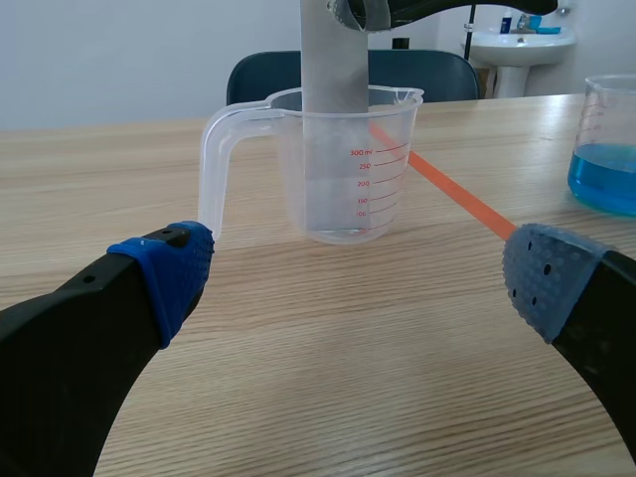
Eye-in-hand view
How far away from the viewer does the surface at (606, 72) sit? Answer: 202.1 cm.
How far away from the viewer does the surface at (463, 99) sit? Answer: 67.4 cm.
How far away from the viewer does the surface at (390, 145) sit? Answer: 21.1 cm.
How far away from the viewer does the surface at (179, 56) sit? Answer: 124.0 cm.
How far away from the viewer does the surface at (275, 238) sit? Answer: 26.3 cm.
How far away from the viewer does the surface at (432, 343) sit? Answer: 17.8 cm.
